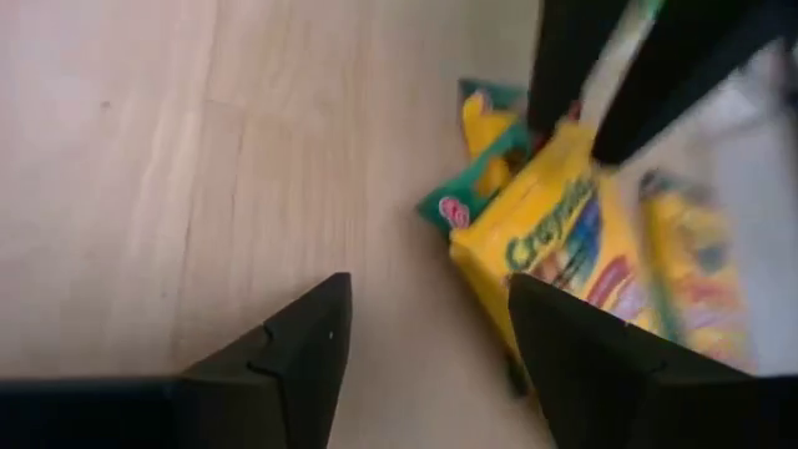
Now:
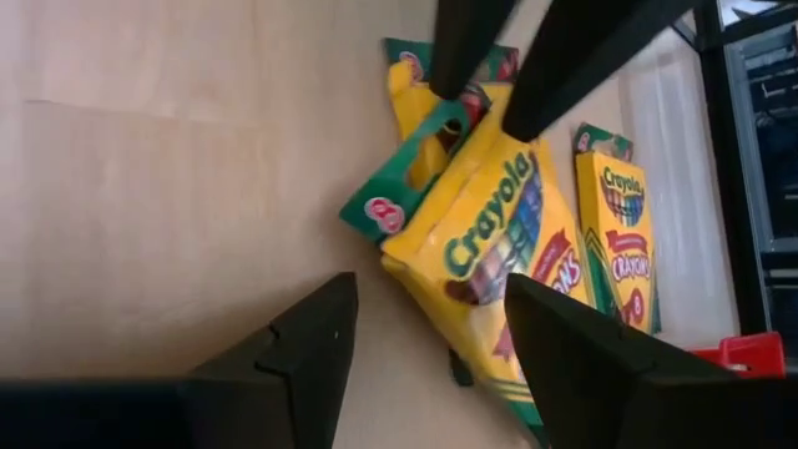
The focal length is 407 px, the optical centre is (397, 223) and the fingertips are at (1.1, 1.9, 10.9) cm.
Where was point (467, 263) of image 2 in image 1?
[526, 264]
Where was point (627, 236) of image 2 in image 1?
[706, 284]
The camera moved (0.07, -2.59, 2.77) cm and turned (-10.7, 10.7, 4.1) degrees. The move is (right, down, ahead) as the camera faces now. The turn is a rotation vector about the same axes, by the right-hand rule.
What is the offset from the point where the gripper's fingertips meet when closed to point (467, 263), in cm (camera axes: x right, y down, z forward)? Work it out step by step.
Same point in image 1: (526, 264)
Lens distortion: small
With the camera's turn undone = (526, 264) rotated by (10.7, -10.7, -4.1) degrees = (446, 181)
Shift in y = 181 − 263 = -82 px
Pixels from centre = 181 − 223 = -42 px
Depth = (focal length × move down − pixels from centre × move ahead) / shift = (407 × (-2.59) − (-42) × 2.77) / (-82) = (-1054.13 − (-116.34)) / (-82) = -937.79 / (-82) = 11.4 cm
Right of the camera = (x − centre x) × depth / focal length = (467 − 397) × 11.4 / 407 = 2.0 cm
Down from the camera = (y − centre y) × depth / focal length = (263 − 223) × 11.4 / 407 = 1.1 cm
From the fingertips = (right, down, depth) − fingertips = (2.0, 1.1, 11.4) − (1.1, 1.9, 10.9) = (0.9, -0.8, 0.5) cm
Between the fingers? maybe
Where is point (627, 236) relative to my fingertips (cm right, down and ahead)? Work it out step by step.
Same point in image 1: (706, 284)
Lens distortion: small
With the camera's turn undone = (706, 284) rotated by (10.7, -10.7, -4.1) degrees = (599, 188)
Shift in y = 188 − 236 = -48 px
Pixels from centre = 188 − 223 = -35 px
Depth = (focal length × move down − pixels from centre × move ahead) / shift = (407 × (-2.59) − (-35) × 2.77) / (-48) = (-1054.13 − (-96.95)) / (-48) = -957.18 / (-48) = 19.9 cm
Right of the camera ≈ 11.4 cm
Down from the camera ≈ 0.6 cm
From the fingertips = (right, down, depth) − fingertips = (11.4, 0.6, 19.9) − (1.1, 1.9, 10.9) = (10.3, -1.3, 9.0) cm
Between the fingers? no
